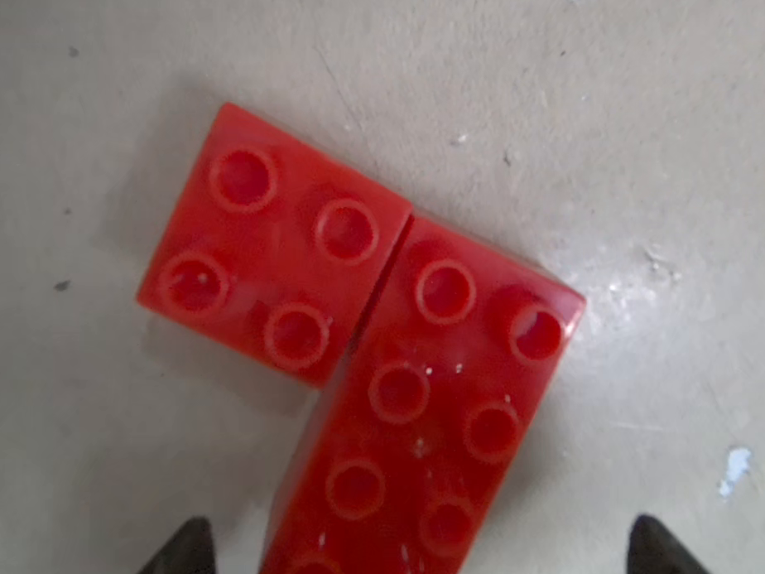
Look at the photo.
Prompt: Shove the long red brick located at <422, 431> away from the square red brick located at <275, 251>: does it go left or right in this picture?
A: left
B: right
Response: B

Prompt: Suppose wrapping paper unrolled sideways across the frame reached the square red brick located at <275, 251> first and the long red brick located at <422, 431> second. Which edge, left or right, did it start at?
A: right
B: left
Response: B

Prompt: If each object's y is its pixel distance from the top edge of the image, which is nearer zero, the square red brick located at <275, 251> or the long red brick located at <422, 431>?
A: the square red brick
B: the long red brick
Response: A

